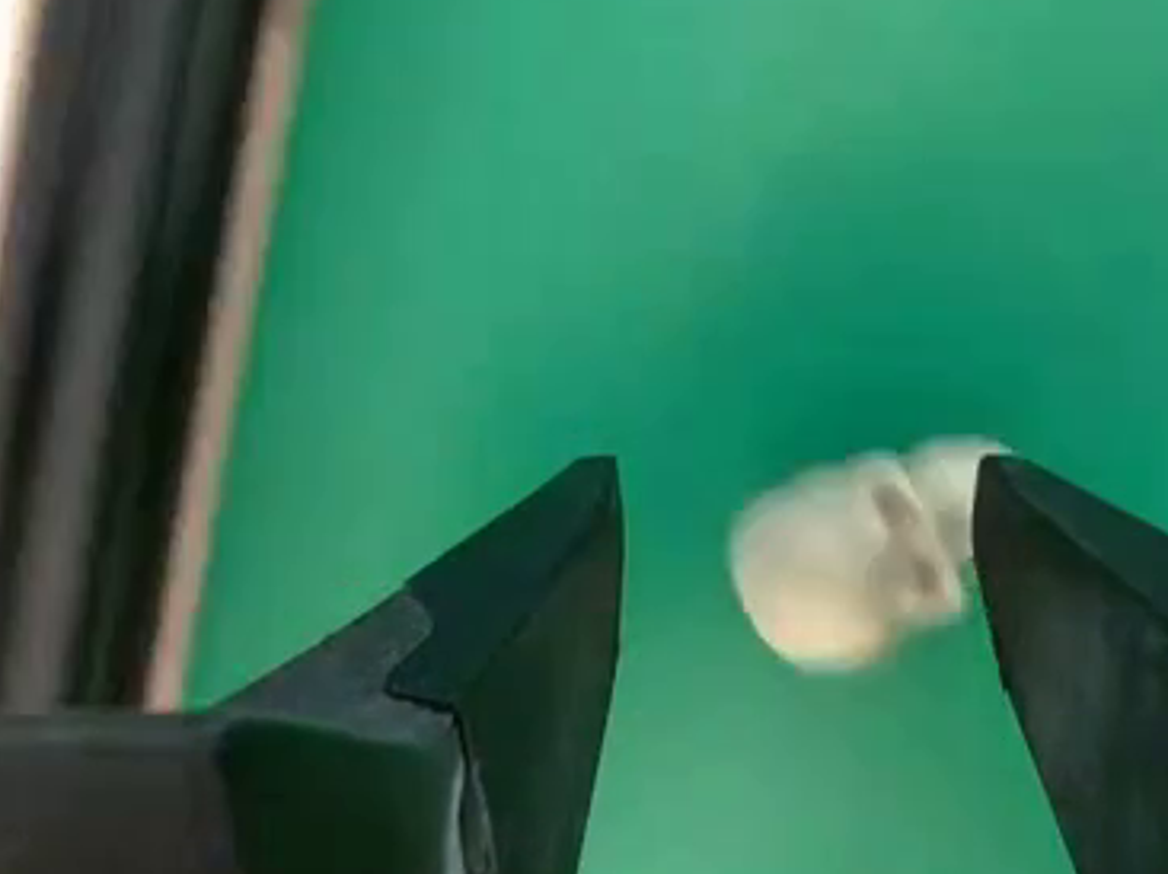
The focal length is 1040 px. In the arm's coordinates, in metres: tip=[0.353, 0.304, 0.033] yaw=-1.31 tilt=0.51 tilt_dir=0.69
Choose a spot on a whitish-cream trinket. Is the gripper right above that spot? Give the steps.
Whitish-cream trinket: pixel (860, 553)
Where the gripper would land: (804, 506)
Gap right in the image ≈ 0.006 m
Gap up in the image ≈ -0.005 m
Image right, in the arm's axes = (cos(yaw), sin(yaw)) = (cos(-1.31), sin(-1.31)) = (0.258, -0.966)
Image up, in the arm's axes = (-sin(yaw), cos(yaw)) = (0.966, 0.258)
Move = gap right × image right + gap up × image up = 0.006 × (0.258, -0.966) + (-0.005) × (0.966, 0.258) = (-0.003, -0.007) m
Goal = tip + move = (0.353, 0.304) + (-0.003, -0.007) = (0.350, 0.297) m
Distance to move = √((-0.003)² + (-0.007)²) = 0.008 m
Lined up (within 0.02 m)? 0.008 < 0.02, so yes
